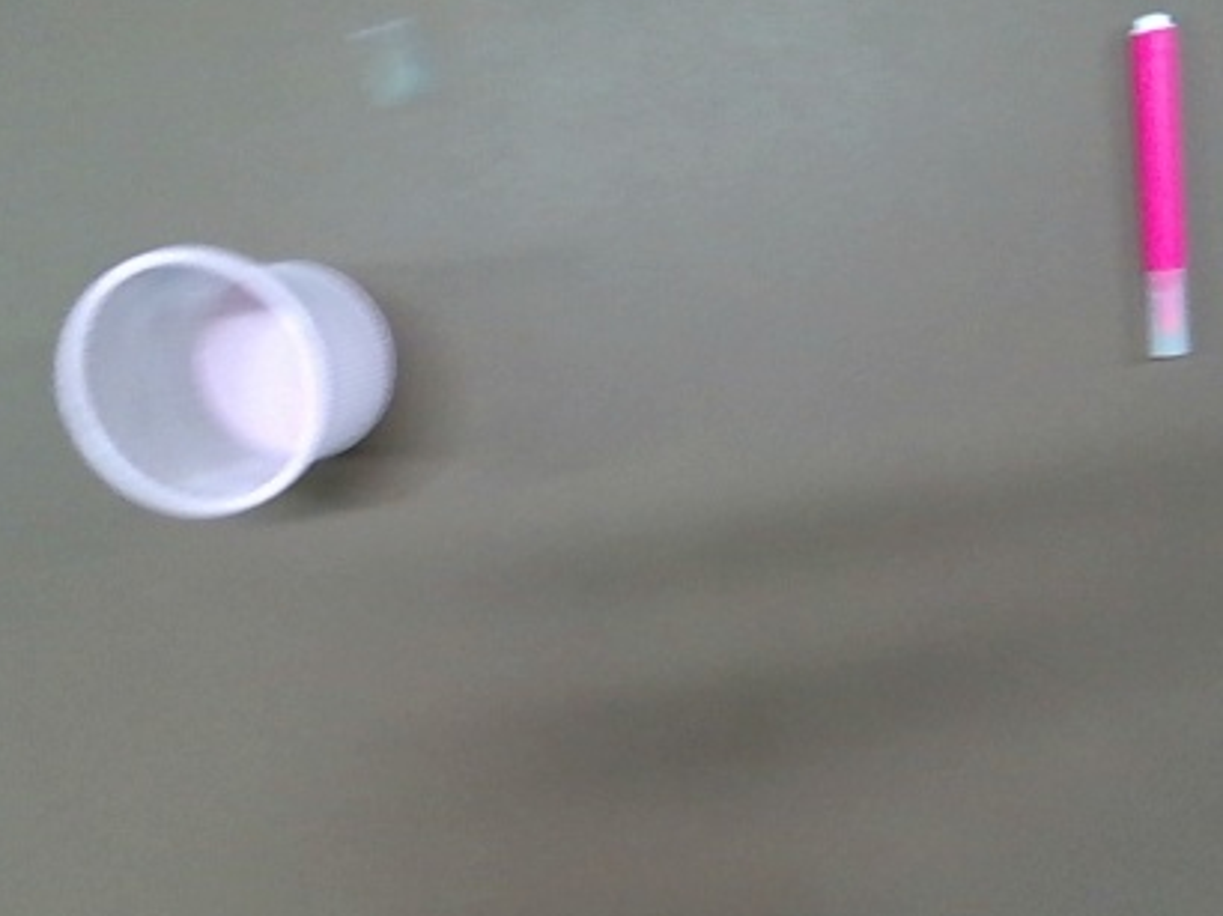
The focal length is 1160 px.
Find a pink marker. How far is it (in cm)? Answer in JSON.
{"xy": [1152, 40], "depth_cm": 43.3}
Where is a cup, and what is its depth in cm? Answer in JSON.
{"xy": [216, 368], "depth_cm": 45.7}
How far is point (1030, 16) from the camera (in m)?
0.436
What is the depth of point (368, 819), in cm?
52.8
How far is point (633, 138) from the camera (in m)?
0.448
